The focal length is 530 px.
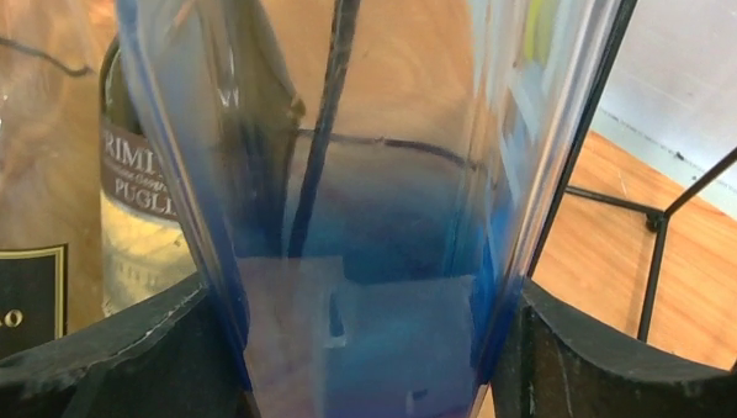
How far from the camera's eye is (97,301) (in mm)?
229

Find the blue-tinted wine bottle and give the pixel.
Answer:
(364, 216)

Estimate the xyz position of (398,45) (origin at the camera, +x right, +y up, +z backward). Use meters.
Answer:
(0.005, 0.026, -0.083)

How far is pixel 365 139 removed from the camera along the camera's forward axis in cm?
8.9

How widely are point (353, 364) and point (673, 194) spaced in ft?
0.99

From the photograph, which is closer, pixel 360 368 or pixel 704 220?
pixel 360 368

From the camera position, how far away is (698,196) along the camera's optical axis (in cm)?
33.1

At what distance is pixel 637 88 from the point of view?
0.34m

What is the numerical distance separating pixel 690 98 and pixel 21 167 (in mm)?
351

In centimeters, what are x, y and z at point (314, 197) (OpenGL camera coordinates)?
(-0.9, 0.2, -9.3)

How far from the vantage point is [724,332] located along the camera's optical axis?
0.980 ft

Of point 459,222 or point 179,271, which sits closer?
point 459,222

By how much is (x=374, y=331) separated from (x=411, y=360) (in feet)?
0.04

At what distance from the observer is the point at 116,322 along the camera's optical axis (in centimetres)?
9.4

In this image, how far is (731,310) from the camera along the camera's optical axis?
0.30m

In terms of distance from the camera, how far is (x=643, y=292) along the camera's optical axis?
0.31 m

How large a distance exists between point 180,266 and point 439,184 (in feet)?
0.38

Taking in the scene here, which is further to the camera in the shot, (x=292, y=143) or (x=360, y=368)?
(x=360, y=368)
